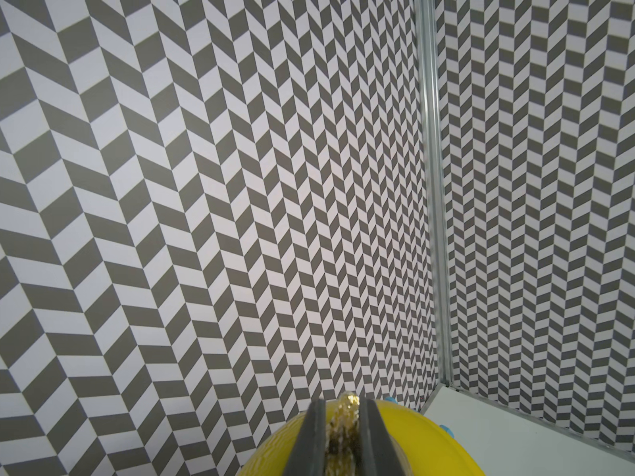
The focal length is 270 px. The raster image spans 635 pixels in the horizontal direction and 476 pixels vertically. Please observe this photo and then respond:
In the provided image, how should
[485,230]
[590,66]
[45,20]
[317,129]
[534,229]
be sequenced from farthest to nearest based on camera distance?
[485,230] → [534,229] → [590,66] → [317,129] → [45,20]

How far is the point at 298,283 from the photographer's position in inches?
15.53

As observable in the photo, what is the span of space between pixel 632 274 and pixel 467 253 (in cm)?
28.1

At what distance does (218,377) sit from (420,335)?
21.15 inches

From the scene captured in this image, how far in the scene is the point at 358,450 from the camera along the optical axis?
0.08m

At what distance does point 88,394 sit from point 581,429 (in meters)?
0.92

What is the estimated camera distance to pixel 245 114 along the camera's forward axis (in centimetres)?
32.9

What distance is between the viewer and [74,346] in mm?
227

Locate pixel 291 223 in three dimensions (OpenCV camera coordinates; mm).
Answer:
(-34, -17, 383)

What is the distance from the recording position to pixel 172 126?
0.28 m

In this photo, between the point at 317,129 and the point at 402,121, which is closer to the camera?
the point at 317,129

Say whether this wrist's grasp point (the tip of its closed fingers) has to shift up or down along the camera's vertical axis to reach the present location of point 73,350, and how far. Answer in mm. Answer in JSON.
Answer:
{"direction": "down", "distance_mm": 33}

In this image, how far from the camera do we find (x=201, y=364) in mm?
298

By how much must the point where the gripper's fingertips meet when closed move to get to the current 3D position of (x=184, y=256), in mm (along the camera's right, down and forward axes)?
(-142, -37, 193)

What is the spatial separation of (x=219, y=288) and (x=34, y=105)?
0.658 feet

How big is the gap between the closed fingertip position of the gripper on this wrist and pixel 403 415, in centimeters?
4.2

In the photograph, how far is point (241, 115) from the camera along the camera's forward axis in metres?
0.33

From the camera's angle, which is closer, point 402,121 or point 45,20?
point 45,20

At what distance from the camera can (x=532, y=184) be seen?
0.53 m

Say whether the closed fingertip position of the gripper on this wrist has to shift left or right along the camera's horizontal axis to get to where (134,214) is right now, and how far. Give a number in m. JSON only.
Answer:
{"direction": "left", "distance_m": 0.172}

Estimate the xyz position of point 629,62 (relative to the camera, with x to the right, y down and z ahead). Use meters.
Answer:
(0.487, -0.259, 0.411)

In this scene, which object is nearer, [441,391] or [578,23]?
[578,23]

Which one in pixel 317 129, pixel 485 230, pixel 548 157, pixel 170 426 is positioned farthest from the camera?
pixel 485 230

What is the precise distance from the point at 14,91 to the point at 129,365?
21.8 cm

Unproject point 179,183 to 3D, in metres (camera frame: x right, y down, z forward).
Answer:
(-0.138, -0.051, 0.281)

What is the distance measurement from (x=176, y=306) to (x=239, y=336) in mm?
86

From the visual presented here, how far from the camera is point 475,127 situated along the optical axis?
58.2cm
